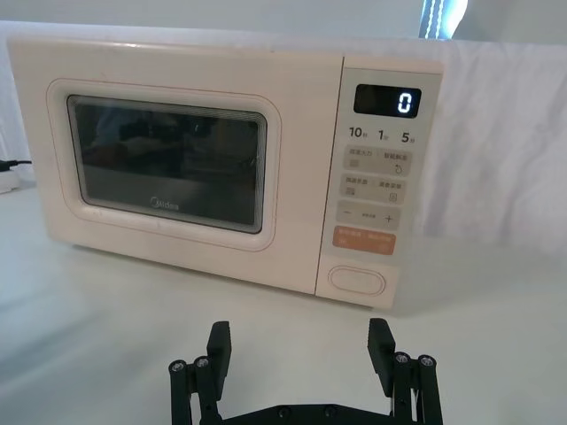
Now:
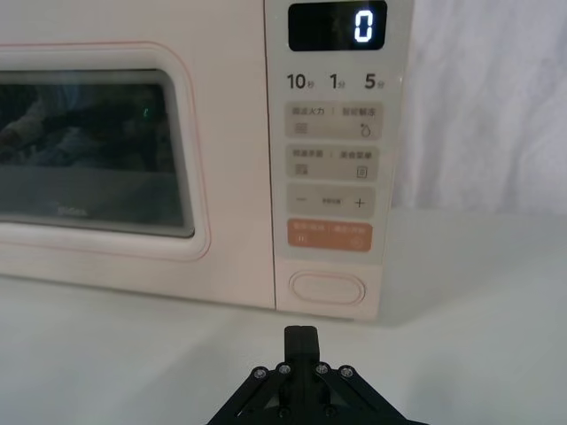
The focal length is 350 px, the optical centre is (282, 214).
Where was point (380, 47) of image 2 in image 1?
[414, 117]
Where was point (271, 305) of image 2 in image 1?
[311, 291]
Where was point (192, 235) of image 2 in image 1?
[259, 232]
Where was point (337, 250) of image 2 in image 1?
[368, 252]
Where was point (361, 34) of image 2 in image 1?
[402, 108]
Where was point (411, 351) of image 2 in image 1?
[416, 335]
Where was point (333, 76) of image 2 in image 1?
[381, 131]
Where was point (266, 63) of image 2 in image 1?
[336, 118]
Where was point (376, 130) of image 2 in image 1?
[406, 170]
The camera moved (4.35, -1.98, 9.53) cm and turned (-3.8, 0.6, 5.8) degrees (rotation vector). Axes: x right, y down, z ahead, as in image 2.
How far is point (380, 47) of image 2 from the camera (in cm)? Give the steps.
In image 1: (414, 117)
Lens distortion: small
With the camera's turn undone = (414, 117) rotated by (3.8, -0.6, -5.8) degrees = (401, 79)
Shift in y = 79 - 47 = 32 px
Pixels from centre = 79 - 214 = -135 px
Depth = (focal length · move down - pixels from centre · move ahead) / shift = (350 · (-1.98) - (-135) · 9.53) / 32 = (-693 - (-1286.55)) / 32 = 593.55 / 32 = 18.5 cm
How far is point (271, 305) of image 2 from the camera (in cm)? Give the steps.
In image 1: (311, 291)
Lens distortion: small
With the camera's turn undone = (311, 291) rotated by (3.8, -0.6, -5.8) degrees = (313, 264)
Shift in x = 313 - 271 = 42 px
Pixels from centre = 313 - 282 = 31 px
Depth = (focal length · move right - pixels from centre · move ahead) / shift = (350 · 4.35 - 31 · 9.53) / 42 = (1522.5 - 295.43) / 42 = 1227.07 / 42 = 29.2 cm
